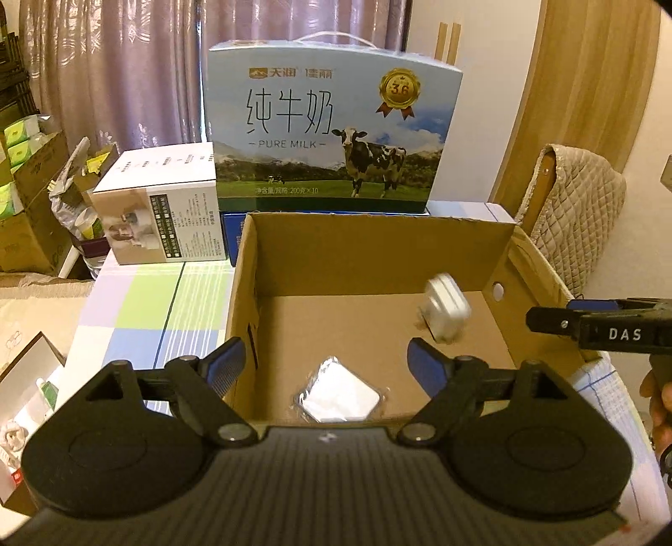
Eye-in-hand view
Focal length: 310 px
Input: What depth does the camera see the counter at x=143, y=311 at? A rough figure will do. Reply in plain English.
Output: From where the picture was taken, the counter at x=143, y=311 is about 352mm away.
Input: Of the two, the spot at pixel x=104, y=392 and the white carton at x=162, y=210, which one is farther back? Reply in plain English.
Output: Comparing the white carton at x=162, y=210 and the spot at pixel x=104, y=392, the more distant object is the white carton at x=162, y=210.
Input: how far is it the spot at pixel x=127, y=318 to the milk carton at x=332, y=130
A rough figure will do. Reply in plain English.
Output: The 3D distance between the spot at pixel x=127, y=318 and the milk carton at x=332, y=130 comes to 338mm.
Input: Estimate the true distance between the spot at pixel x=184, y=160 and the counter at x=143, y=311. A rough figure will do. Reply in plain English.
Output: The spot at pixel x=184, y=160 and the counter at x=143, y=311 sit about 208mm from each other.
